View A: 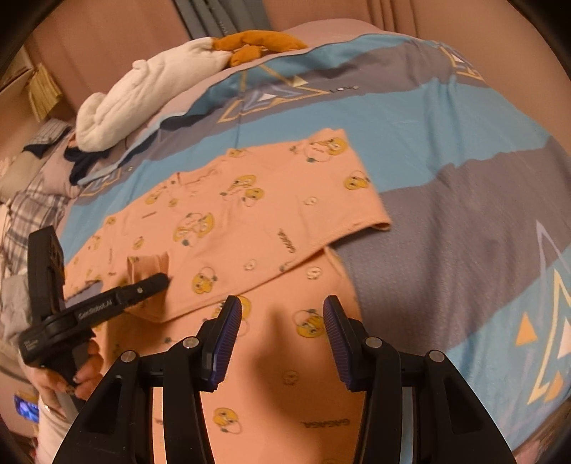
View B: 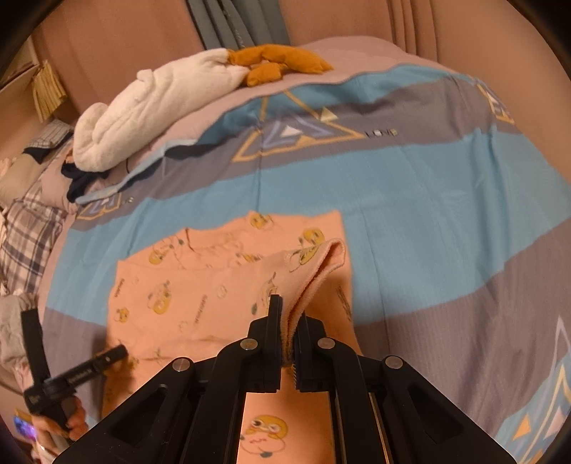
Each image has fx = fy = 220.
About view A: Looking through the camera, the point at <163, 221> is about 28.4cm away.
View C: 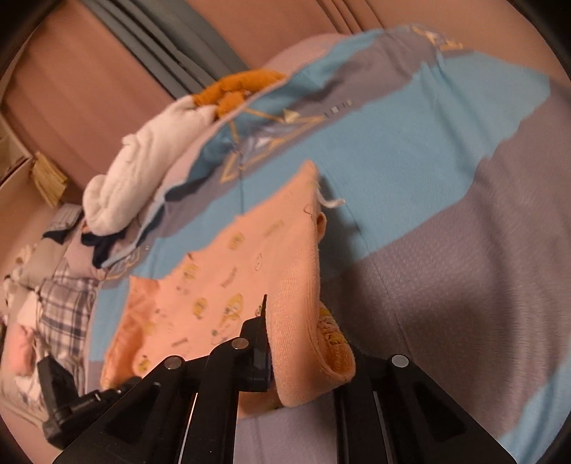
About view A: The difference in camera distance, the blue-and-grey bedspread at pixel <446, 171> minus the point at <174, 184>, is -15.0cm.
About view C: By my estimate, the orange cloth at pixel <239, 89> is 55.4cm from the camera.
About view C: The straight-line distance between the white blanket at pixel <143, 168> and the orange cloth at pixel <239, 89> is 37.4cm.
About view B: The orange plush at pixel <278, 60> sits 46.0cm from the camera.
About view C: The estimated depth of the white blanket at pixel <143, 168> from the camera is 48.9cm.
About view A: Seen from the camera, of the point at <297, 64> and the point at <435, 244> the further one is the point at <297, 64>.
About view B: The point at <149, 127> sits 41.0cm from the camera.
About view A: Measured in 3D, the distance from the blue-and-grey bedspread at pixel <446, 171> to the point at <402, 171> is 5.3cm.
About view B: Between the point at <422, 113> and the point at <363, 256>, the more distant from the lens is the point at <422, 113>.
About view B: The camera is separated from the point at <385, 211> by 23.9cm.
